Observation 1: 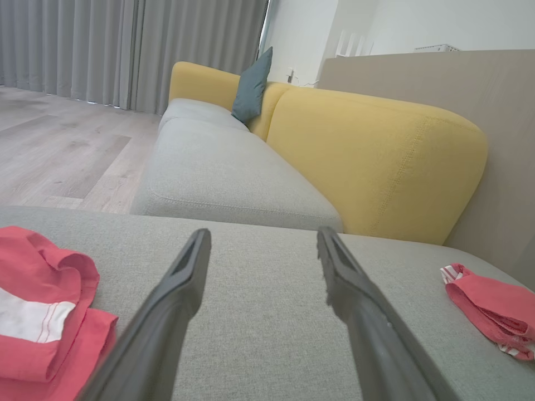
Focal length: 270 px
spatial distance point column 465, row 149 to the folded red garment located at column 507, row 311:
48.3 cm
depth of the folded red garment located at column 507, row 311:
35.6 cm
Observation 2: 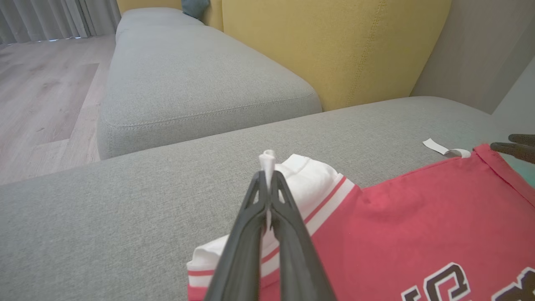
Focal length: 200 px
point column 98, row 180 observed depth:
23.5 cm
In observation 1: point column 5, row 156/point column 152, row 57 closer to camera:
point column 5, row 156
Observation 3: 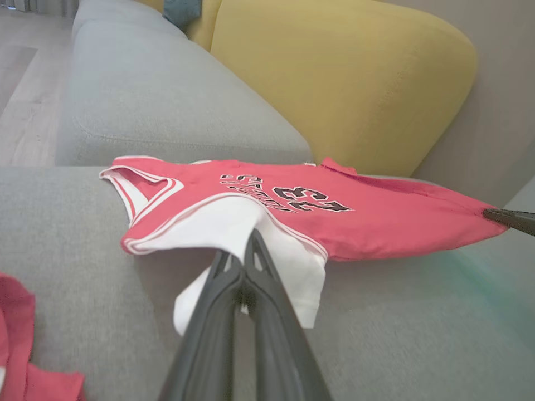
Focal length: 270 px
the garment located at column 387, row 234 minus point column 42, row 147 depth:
-58.3 cm
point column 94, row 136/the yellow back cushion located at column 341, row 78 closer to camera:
point column 94, row 136
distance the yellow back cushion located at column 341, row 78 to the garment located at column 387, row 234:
53.7 cm
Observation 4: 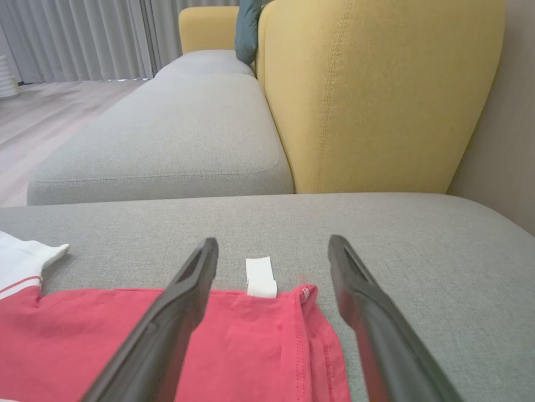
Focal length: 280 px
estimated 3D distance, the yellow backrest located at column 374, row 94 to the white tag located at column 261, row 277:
34.7 cm
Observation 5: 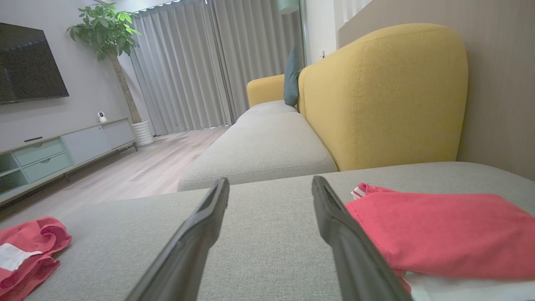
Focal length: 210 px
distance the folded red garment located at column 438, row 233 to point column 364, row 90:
40.9 cm
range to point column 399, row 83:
49.0 cm
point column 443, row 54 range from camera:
46.5 cm
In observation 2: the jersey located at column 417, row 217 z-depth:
19.3 cm
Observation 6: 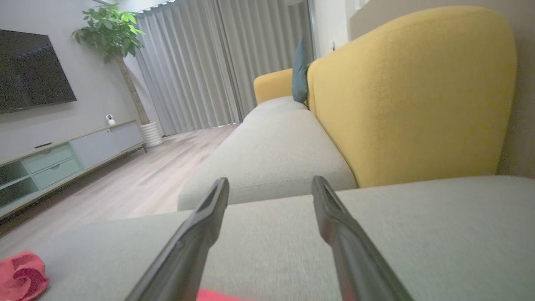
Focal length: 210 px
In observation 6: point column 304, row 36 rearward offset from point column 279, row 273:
293.5 cm
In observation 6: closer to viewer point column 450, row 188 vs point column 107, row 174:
point column 450, row 188
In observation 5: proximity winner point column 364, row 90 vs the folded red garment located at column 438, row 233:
the folded red garment located at column 438, row 233
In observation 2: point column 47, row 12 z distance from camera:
216.2 cm
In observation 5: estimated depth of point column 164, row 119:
389.4 cm
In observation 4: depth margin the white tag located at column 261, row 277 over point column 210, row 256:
16.2 cm
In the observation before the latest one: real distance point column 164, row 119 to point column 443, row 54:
422.9 cm
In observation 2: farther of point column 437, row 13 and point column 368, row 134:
point column 437, row 13
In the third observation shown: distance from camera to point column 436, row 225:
31.2 cm
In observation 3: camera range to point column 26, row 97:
107.4 cm
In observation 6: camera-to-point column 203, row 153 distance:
228.7 cm
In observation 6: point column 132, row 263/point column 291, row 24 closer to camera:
point column 132, row 263
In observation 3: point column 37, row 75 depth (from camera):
128.8 cm
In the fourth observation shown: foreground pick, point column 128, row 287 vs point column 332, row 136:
point column 128, row 287
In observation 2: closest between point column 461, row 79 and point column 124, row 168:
point column 124, row 168
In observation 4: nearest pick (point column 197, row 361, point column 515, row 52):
point column 197, row 361
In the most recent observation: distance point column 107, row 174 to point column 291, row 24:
329.1 cm
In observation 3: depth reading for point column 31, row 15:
223.5 cm
